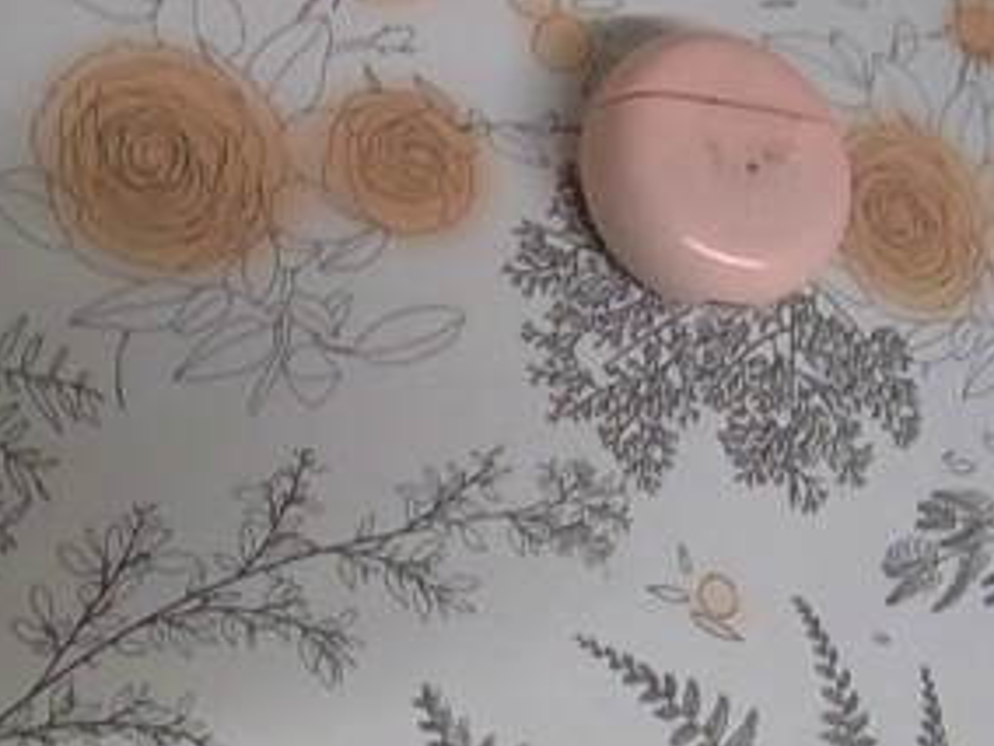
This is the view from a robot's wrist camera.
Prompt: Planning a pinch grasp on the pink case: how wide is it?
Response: Roughly 0.048 metres

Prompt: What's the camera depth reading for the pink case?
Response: Roughly 0.225 metres

